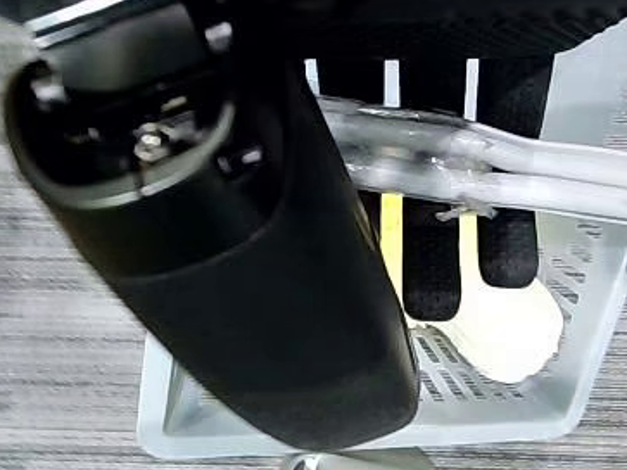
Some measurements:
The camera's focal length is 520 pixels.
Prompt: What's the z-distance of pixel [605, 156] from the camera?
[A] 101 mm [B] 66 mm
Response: [A] 101 mm

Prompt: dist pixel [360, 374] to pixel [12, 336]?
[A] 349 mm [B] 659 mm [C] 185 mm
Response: [B] 659 mm

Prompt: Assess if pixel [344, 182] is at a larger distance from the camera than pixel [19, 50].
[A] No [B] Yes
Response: [A] No

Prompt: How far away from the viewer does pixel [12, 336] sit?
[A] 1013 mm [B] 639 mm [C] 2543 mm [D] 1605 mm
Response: [B] 639 mm

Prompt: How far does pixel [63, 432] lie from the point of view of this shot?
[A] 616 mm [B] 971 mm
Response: [A] 616 mm

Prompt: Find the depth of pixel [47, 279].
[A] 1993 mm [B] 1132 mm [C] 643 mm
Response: [C] 643 mm

